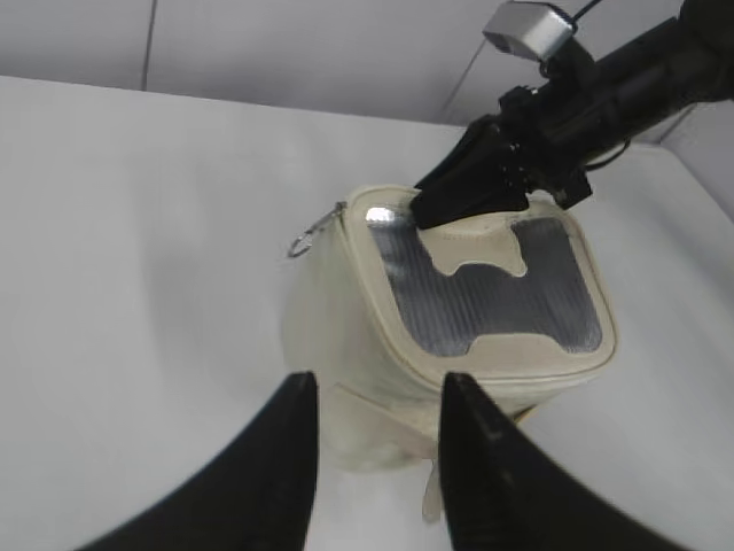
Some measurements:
Which one is deeper in the image, the point at (x=688, y=262) or the point at (x=122, y=25)? Format: JSON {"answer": "point at (x=688, y=262)"}
Can you see whether the point at (x=246, y=312) or the point at (x=342, y=167) is farther from the camera? Format: JSON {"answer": "point at (x=342, y=167)"}
From the camera, how far is the point at (x=350, y=64)? Report lengths in centimeters. Format: JSON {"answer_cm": 59.5}
Please give distance of the point at (x=656, y=449) from the point at (x=122, y=25). Report lengths in centimeters. Format: JSON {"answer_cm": 54.2}
